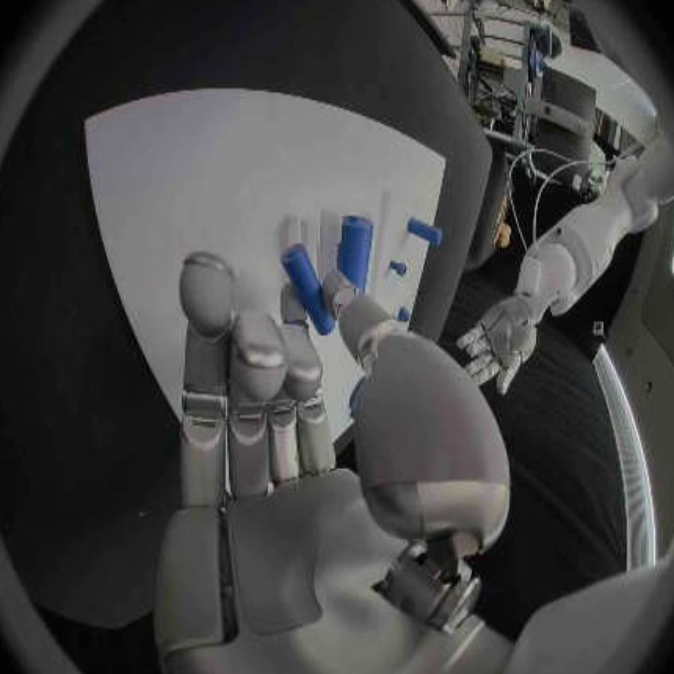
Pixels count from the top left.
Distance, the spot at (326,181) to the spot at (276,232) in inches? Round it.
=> Around 2 inches.
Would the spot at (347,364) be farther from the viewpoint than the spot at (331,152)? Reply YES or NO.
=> YES.
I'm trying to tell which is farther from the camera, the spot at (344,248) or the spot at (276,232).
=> The spot at (344,248).
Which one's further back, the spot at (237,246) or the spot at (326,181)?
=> The spot at (326,181).
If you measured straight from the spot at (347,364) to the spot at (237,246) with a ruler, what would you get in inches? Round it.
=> Around 8 inches.
